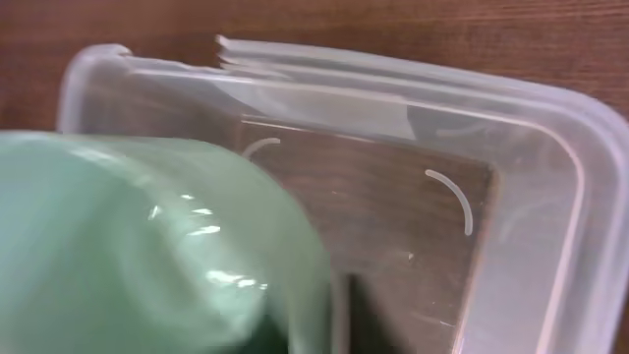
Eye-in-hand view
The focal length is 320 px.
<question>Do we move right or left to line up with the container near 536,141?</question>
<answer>Right</answer>
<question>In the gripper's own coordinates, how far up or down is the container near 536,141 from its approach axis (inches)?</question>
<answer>Up 0.9 in</answer>
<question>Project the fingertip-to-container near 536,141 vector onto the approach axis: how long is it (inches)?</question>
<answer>2.8 in</answer>
